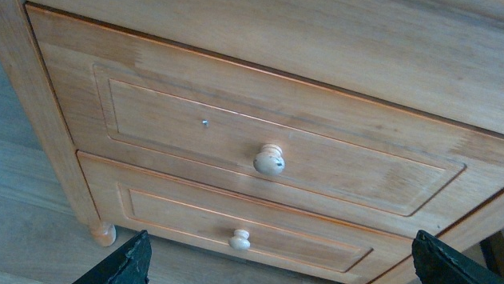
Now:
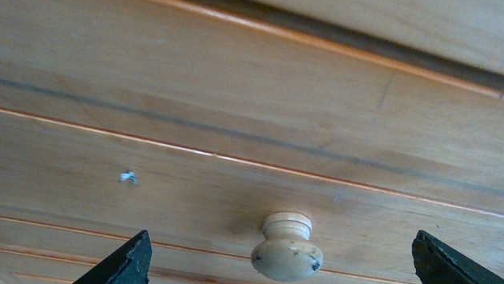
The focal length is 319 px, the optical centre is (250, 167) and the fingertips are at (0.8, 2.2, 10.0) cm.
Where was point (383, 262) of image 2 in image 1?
[323, 179]
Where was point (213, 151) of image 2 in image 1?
[238, 112]
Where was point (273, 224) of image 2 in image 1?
[264, 148]
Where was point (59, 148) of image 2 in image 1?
[180, 109]
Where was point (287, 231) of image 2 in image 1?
[269, 150]
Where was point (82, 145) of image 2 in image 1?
[189, 108]
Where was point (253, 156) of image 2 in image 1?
[254, 114]
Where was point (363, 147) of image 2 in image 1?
[294, 110]
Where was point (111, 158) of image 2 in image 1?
[199, 114]
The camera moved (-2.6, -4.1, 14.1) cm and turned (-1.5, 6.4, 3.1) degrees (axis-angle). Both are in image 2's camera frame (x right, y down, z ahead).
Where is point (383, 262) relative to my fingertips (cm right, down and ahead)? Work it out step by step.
Match in image 1: (323, 179)
Lens distortion: small
Corrected for the turn = (323, 179) rotated by (1.5, -6.4, -3.1) degrees = (287, 168)
Shift in x = 287 - 383 = -96 px
Pixels from centre = 287 - 250 = 37 px
Depth = (focal length · move right - pixels from centre · move ahead) / shift = (319 · (-2.6) - 37 · 14.1) / (-96) = (-829.4 - 521.7) / (-96) = -1351.1 / (-96) = 14.1 cm
Right of the camera = (x - centre x) · depth / focal length = (383 - 250) · 14.1 / 319 = 5.9 cm
Down from the camera = (y - centre y) · depth / focal length = (262 - 167) · 14.1 / 319 = 4.2 cm
Offset = (right, down, depth) - fingertips = (5.9, 4.2, 14.1) - (0.8, 2.2, 10.0) = (5.1, 2.0, 4.1) cm
Between the fingers? no
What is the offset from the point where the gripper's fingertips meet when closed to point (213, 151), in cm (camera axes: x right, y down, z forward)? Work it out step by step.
Match in image 1: (238, 112)
Lens distortion: small
Corrected for the turn = (238, 112) rotated by (1.5, -6.4, -3.1) degrees = (199, 104)
Shift in y = 104 - 151 = -47 px
Pixels from centre = 104 - 167 = -63 px
Depth = (focal length · move down - pixels from centre · move ahead) / shift = (319 · (-4.1) - (-63) · 14.1) / (-47) = (-1307.9 - (-888.3)) / (-47) = -419.6 / (-47) = 8.9 cm
Right of the camera = (x - centre x) · depth / focal length = (213 - 250) · 8.9 / 319 = -1.0 cm
Down from the camera = (y - centre y) · depth / focal length = (151 - 167) · 8.9 / 319 = -0.4 cm
Offset = (right, down, depth) - fingertips = (-1.0, -0.4, 8.9) - (0.8, 2.2, 10.0) = (-1.8, -2.6, -1.1) cm
Between the fingers? no
